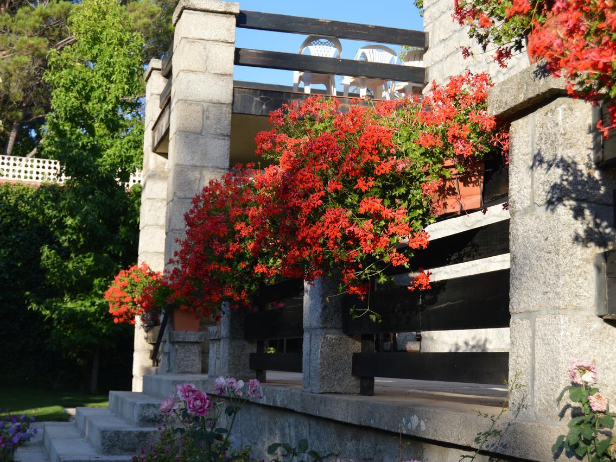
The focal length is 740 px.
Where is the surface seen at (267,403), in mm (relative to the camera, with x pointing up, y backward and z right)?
(-1184, -5089, -280)

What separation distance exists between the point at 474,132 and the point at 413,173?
14.8 inches

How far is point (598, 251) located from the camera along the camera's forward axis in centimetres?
267

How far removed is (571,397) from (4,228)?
15654 mm

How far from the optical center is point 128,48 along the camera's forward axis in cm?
1628

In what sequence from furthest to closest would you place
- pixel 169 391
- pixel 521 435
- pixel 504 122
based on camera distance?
pixel 169 391 > pixel 504 122 > pixel 521 435

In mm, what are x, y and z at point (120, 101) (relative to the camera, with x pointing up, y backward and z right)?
(2820, -16059, -4083)

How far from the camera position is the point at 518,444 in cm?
263

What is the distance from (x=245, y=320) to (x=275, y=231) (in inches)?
89.3

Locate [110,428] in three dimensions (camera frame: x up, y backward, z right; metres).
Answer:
(-1.72, -6.44, -1.72)

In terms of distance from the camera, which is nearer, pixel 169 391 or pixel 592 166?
pixel 592 166

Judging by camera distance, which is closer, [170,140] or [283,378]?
[283,378]

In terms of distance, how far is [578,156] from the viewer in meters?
2.71

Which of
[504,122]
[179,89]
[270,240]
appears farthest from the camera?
[179,89]

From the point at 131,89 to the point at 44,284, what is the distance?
15.2 ft

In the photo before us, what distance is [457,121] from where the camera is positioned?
344 centimetres

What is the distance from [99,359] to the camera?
54.2ft

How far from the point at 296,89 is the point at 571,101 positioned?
28.5ft

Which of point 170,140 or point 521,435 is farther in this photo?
point 170,140

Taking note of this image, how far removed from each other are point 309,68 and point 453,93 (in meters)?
6.24

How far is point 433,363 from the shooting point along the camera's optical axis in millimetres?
3541

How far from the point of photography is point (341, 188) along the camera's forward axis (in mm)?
3733

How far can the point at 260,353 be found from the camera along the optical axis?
5.95 m
